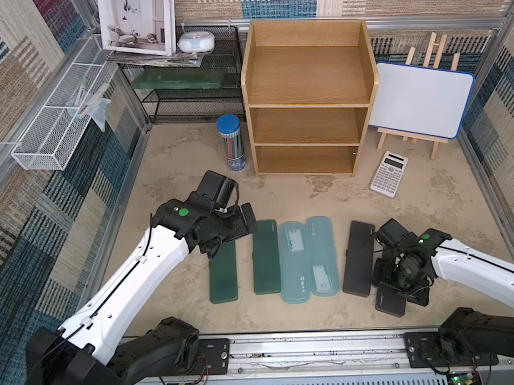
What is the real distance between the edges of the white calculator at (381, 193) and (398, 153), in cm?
16.3
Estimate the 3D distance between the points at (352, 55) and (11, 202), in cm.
88.2
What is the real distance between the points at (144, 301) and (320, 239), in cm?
54.6
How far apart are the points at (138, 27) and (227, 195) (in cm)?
51.2
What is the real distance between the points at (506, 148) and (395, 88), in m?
0.390
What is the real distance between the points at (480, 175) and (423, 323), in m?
0.564
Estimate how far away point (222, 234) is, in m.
0.664
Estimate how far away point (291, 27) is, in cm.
93.0
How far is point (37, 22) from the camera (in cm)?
75.0
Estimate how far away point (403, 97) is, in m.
1.001
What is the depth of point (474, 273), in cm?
53.2
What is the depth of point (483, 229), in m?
0.953
